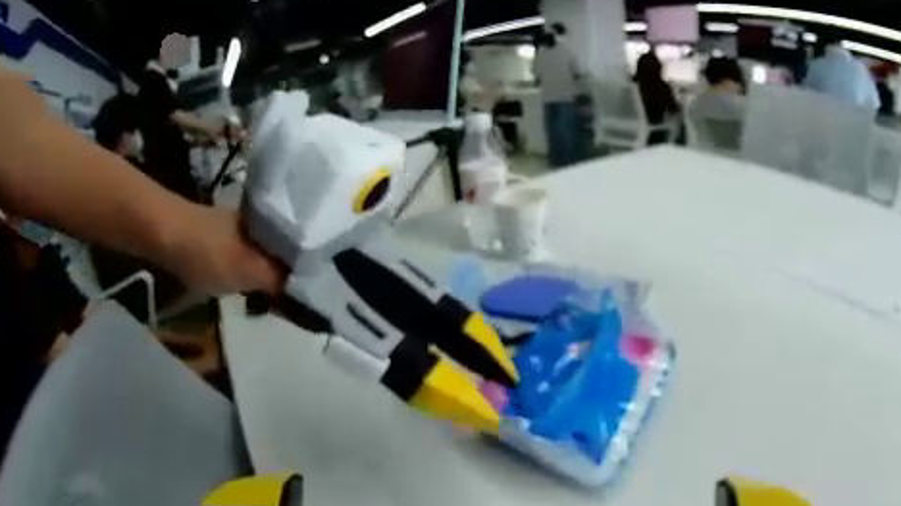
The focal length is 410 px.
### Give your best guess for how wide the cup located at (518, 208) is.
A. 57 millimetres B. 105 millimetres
A

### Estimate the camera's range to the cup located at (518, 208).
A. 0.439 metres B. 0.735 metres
A

